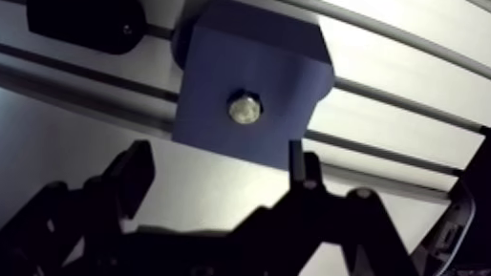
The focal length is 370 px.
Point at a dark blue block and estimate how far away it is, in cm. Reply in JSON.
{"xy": [257, 53], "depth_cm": 18.8}
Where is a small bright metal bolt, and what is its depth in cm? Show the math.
Location: (245, 110)
Endpoints: (232, 118), (259, 101)
Apparent span = √((259 - 232)² + (118 - 101)²) = 32 px
Real span ≈ 1.8 cm
Distance from the camera = focal length × real span / apparent span = 370 × 1.8 / 32 = 20.8 cm
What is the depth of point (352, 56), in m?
0.262
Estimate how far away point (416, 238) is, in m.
0.345
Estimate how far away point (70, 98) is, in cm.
27.6
